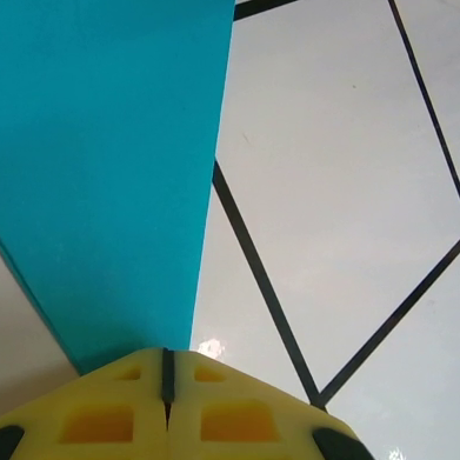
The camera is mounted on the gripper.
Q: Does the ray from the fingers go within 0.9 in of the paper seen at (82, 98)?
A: No
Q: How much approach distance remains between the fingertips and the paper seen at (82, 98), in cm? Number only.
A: 2.6
